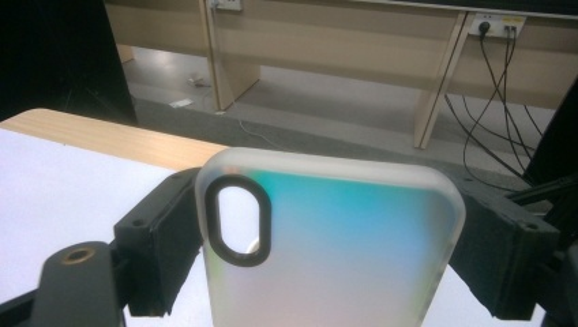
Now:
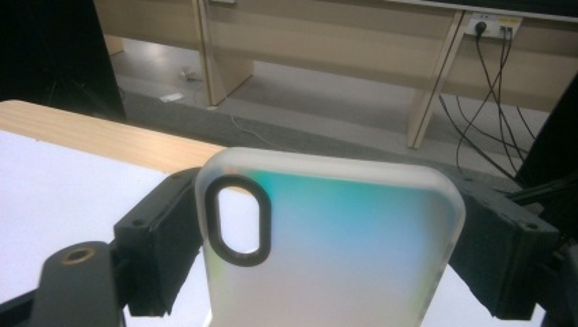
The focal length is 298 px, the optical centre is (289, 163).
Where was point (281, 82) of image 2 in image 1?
[287, 86]
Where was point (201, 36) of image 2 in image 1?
[208, 42]
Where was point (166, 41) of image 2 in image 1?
[175, 49]
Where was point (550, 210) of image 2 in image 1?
[559, 207]
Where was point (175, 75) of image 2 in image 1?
[183, 81]
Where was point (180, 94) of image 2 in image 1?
[189, 100]
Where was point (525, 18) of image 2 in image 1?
[528, 17]
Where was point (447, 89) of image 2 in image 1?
[453, 89]
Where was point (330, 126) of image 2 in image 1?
[337, 128]
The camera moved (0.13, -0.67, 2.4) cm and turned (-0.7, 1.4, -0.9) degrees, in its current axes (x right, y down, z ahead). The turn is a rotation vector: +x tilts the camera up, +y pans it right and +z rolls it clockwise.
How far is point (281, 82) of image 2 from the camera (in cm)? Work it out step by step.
In image 1: (287, 86)
Lens distortion: small
Corrected for the turn = (287, 86) rotated by (0.7, -1.4, 0.9) degrees = (281, 82)
Disparity in x = 281 - 281 = 0 px, too small to triangulate
Estimated depth ≈ 212.1 cm
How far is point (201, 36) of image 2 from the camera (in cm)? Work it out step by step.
In image 1: (208, 42)
Lens distortion: small
Corrected for the turn = (208, 42) rotated by (0.7, -1.4, 0.9) degrees = (202, 36)
Disparity in x = 202 - 201 = 1 px, too small to triangulate
Estimated depth ≈ 155.2 cm
